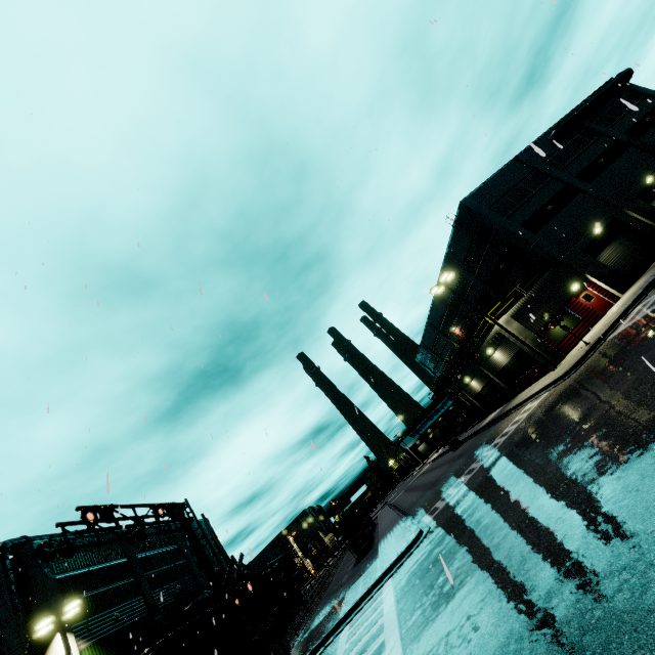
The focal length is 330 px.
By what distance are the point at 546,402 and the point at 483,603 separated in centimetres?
1406

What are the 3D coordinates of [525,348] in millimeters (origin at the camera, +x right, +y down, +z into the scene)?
(14758, 1564, 24406)

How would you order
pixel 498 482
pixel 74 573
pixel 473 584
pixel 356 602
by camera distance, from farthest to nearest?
1. pixel 74 573
2. pixel 356 602
3. pixel 498 482
4. pixel 473 584

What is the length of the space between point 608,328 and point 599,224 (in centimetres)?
1500

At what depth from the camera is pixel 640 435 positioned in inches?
259

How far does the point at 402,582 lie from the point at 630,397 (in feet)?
32.2

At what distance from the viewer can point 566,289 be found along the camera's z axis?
25594mm

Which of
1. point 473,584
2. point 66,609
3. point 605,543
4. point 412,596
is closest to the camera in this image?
point 605,543

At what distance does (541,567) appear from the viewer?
568cm

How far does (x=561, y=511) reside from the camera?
6707 mm

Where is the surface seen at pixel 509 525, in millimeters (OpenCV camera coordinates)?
(4602, 5017, 8297)

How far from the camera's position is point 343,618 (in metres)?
14.1

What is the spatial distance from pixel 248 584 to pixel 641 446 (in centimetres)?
1632

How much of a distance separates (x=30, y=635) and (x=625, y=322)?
3770 cm

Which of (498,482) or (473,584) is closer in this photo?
(473,584)

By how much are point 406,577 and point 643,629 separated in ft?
35.3

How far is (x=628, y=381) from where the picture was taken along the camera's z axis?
9.62m

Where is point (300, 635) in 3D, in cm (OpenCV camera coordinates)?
(-174, 1972, 2100)

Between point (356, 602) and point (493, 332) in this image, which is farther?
point (493, 332)

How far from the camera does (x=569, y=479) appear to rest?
7.59 meters

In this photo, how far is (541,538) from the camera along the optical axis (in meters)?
6.46

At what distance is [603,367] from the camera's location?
43.8ft
